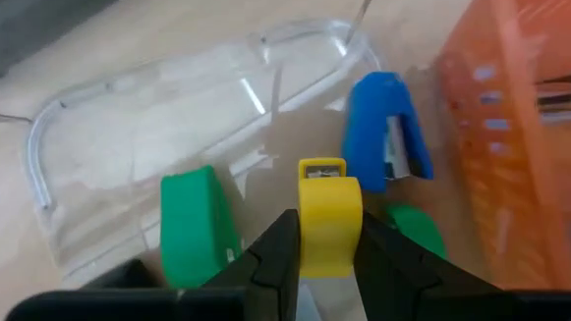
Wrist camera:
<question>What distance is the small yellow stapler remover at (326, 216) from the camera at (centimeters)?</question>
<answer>8.6</answer>
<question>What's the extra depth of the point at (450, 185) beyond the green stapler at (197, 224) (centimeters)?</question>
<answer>2.2</answer>
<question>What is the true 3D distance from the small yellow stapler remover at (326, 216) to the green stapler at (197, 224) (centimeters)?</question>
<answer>4.3</answer>
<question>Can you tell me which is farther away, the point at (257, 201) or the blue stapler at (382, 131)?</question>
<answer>point at (257, 201)</answer>
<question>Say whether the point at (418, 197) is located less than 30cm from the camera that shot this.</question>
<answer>yes</answer>
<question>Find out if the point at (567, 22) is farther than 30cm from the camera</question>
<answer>no</answer>
